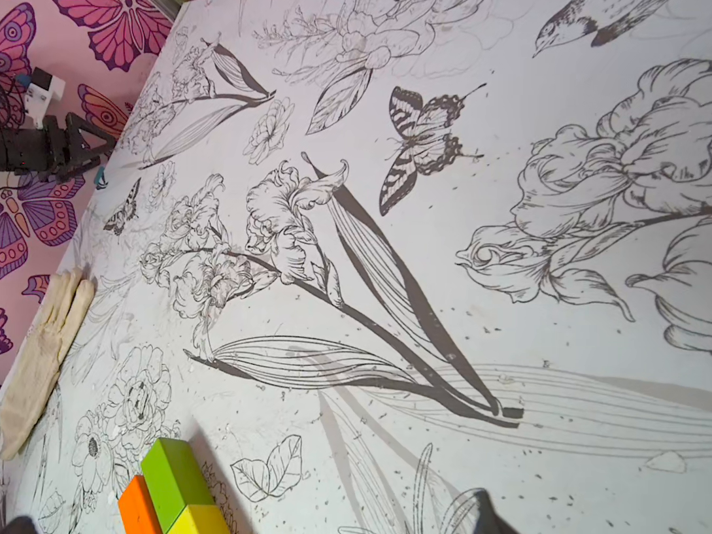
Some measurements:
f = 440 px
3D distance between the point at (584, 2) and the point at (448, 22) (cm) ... 8
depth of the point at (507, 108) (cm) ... 30
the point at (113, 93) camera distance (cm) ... 68
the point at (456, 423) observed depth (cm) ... 25
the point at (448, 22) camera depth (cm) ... 35
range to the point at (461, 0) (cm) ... 35
